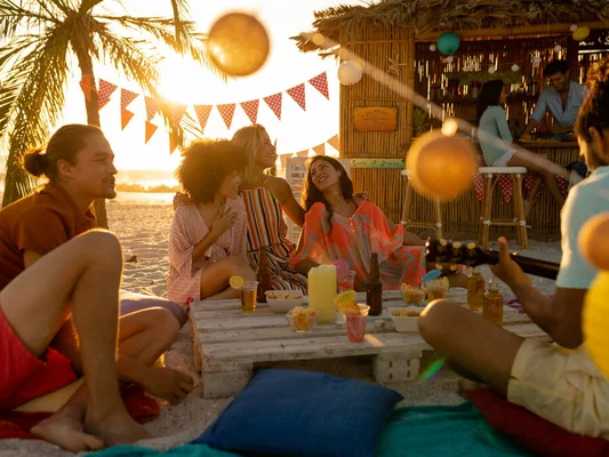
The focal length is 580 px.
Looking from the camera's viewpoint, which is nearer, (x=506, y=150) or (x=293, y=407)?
(x=293, y=407)

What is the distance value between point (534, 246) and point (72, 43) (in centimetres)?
667

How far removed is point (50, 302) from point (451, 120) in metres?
8.35

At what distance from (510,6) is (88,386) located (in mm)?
7332

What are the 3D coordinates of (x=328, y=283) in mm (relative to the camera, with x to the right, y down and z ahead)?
(119, 275, 2856)

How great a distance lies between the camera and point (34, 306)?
1.95m

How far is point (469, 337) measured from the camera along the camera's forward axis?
6.75 feet

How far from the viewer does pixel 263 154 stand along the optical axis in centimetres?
429

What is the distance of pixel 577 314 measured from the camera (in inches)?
69.5

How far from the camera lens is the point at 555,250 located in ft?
23.4

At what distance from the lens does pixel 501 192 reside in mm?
8485

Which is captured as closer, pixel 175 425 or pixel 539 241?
pixel 175 425

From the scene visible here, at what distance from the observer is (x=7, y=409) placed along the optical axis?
2.19 metres

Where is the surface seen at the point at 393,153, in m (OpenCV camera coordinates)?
(1.31, -1.10, 8.44)

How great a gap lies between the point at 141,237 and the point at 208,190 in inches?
245

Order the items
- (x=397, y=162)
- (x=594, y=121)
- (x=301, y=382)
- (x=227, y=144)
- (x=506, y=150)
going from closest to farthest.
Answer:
(x=594, y=121) < (x=301, y=382) < (x=227, y=144) < (x=506, y=150) < (x=397, y=162)

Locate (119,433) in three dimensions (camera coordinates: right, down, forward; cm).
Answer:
(-66, 73, 205)

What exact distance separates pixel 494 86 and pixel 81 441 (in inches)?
268

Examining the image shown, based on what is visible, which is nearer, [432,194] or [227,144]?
[227,144]

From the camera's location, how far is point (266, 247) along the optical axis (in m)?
4.21

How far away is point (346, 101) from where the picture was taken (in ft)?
28.1

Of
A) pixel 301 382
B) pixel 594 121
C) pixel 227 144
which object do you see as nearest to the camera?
pixel 594 121

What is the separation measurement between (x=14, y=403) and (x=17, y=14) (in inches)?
268
